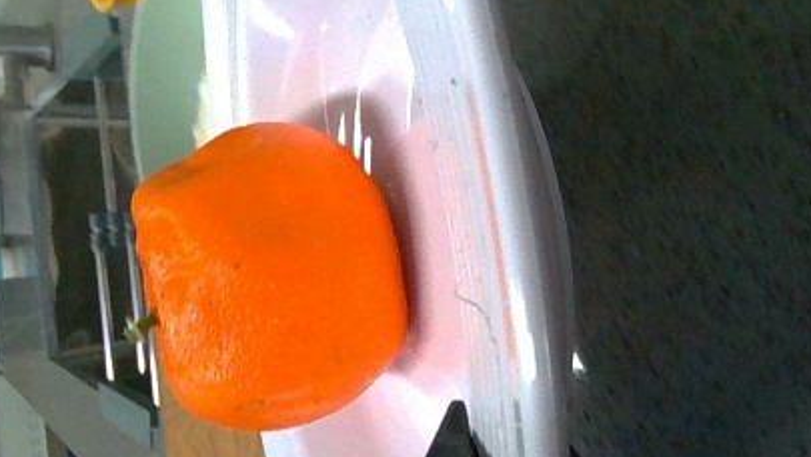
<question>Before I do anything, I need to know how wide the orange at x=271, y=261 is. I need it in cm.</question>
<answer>About 5.1 cm</answer>
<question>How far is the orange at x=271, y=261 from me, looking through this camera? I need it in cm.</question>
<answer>About 15.5 cm</answer>
